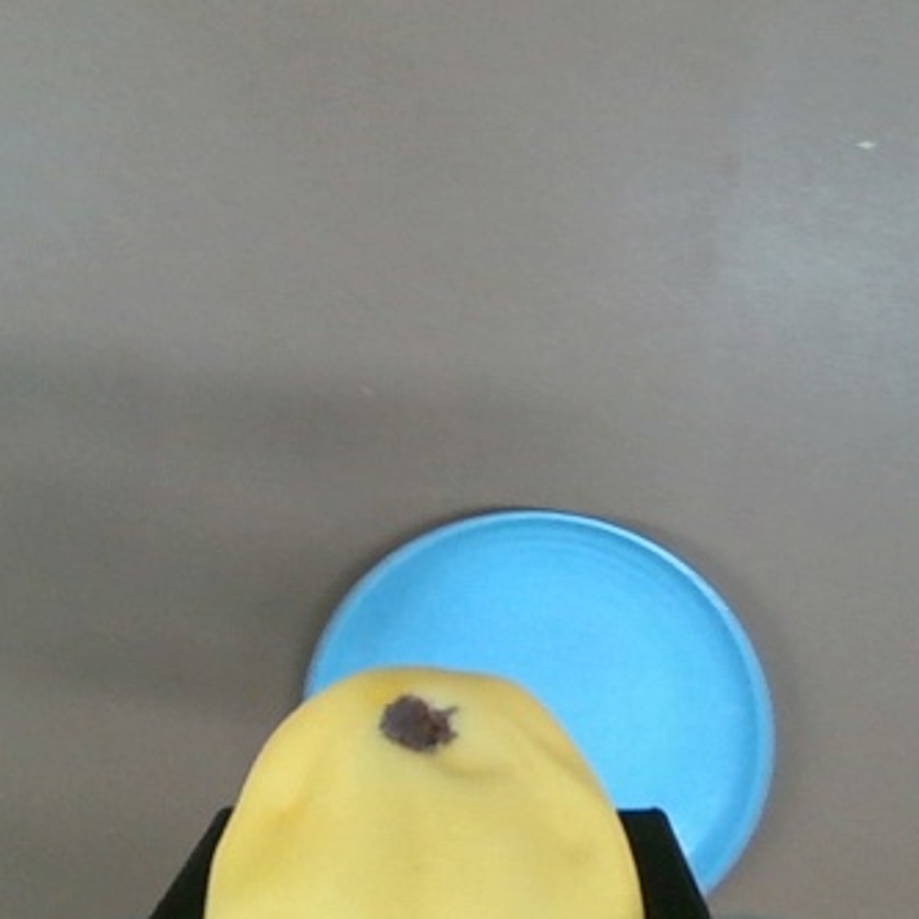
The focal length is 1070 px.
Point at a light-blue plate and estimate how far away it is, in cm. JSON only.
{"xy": [567, 603], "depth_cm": 45.9}
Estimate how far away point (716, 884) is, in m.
0.478
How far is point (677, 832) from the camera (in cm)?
46.1
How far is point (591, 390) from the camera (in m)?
0.453
